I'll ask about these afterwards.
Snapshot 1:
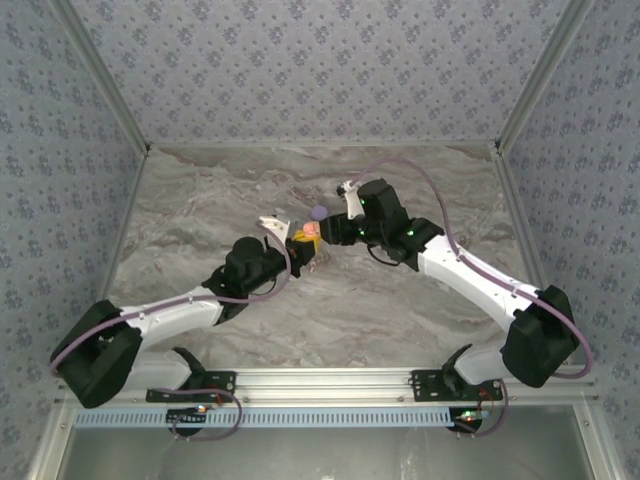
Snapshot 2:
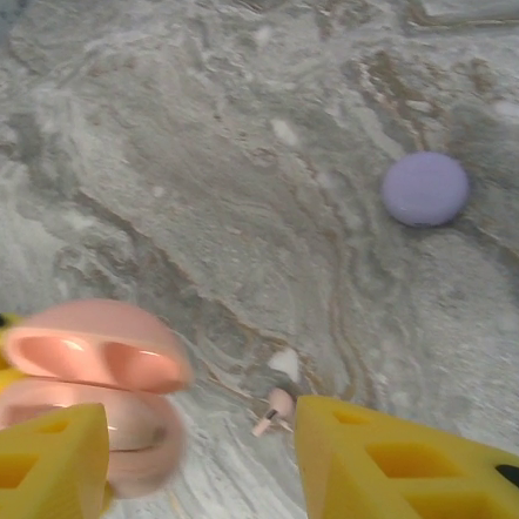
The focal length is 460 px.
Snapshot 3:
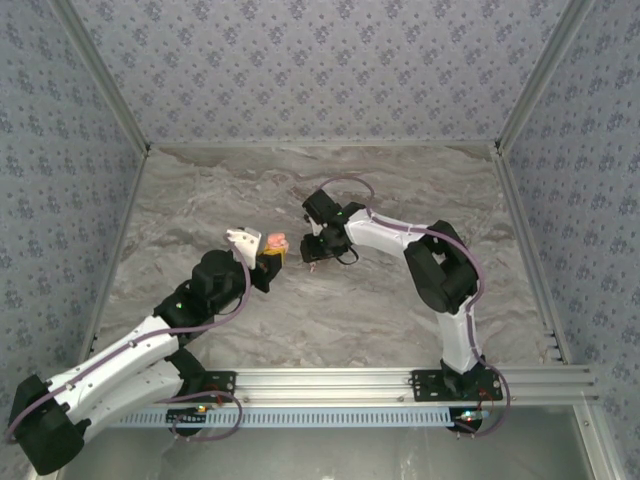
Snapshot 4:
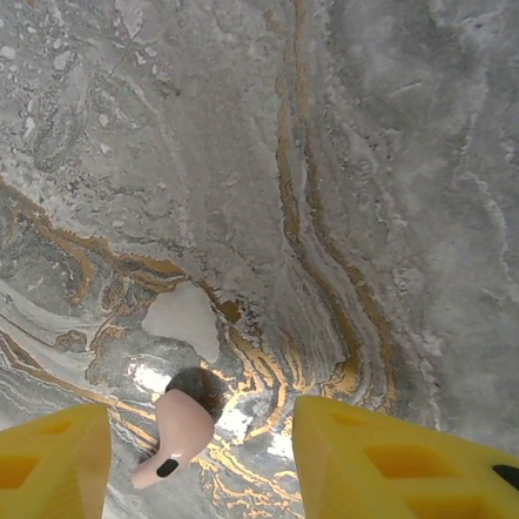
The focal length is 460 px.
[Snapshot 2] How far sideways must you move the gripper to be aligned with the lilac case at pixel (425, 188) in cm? right: 14.1
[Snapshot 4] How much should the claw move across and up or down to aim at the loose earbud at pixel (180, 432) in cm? left: 0.5; down: 1.5
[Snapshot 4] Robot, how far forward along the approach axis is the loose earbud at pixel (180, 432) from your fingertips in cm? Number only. 1.1
